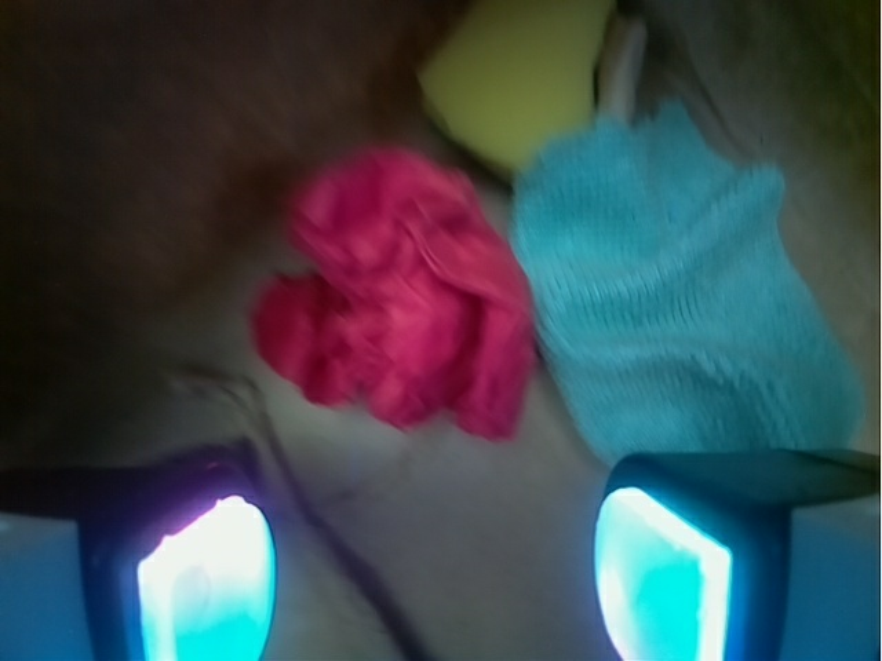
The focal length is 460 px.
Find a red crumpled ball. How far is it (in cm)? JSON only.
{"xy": [401, 310], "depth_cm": 9.0}
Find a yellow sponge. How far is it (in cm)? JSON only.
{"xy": [517, 76], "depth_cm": 10.8}
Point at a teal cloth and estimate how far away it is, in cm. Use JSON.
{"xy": [674, 305], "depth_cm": 10.9}
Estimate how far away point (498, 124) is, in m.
0.112
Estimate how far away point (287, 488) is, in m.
0.127
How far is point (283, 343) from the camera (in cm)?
11.0
